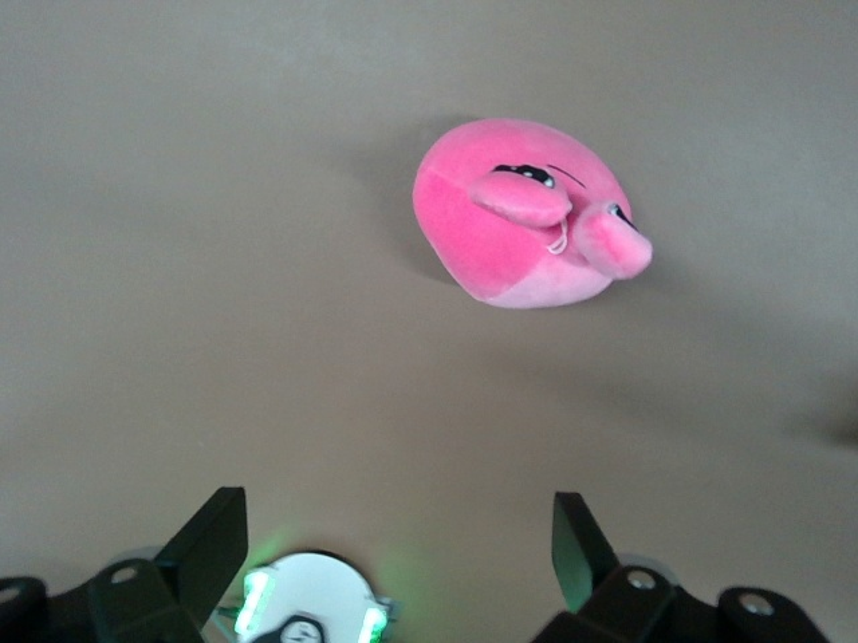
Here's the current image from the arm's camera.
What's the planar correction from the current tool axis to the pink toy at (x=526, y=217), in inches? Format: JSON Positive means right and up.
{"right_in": 2.6, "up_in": 4.5}
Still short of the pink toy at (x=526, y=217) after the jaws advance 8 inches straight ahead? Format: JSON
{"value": false}
